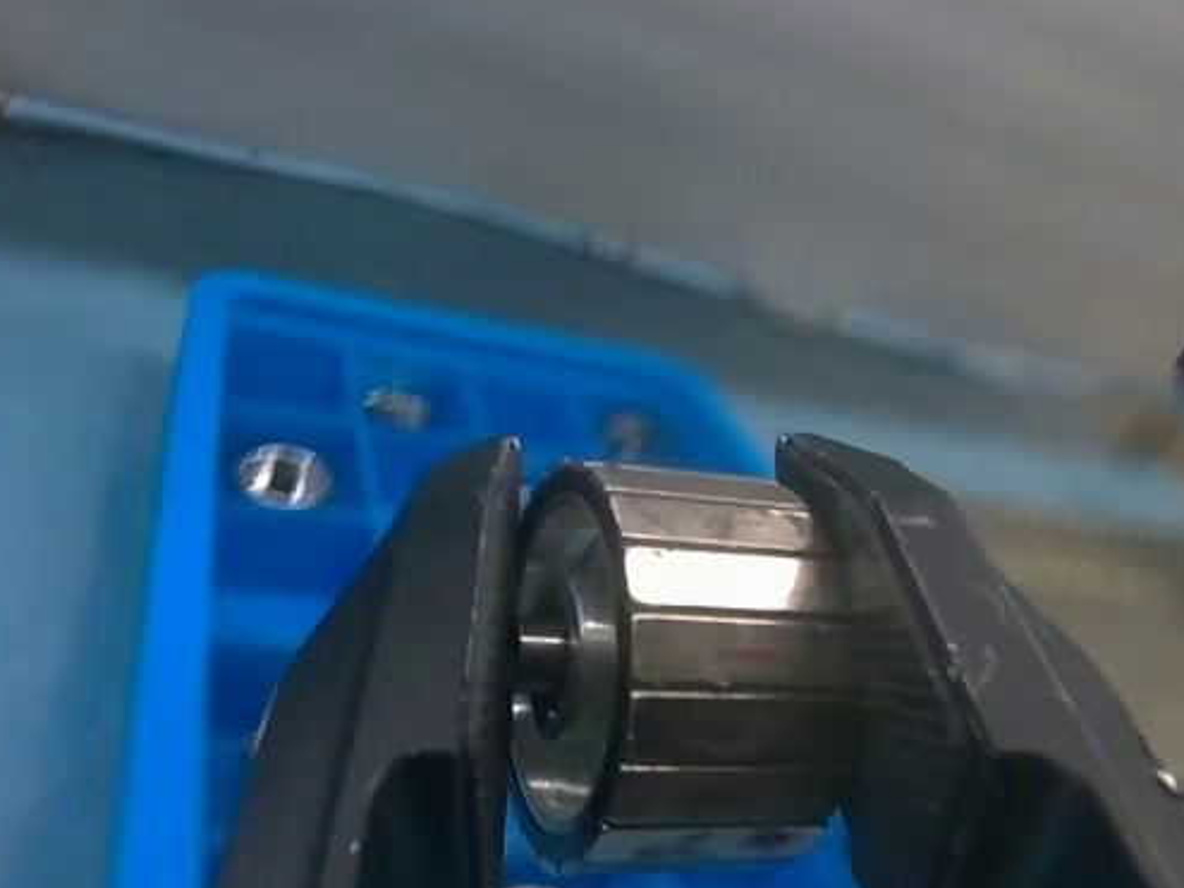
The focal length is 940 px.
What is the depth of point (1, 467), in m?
0.308
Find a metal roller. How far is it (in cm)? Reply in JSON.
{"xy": [680, 692], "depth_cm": 7.1}
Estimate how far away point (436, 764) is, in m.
0.058
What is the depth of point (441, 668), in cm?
6.2
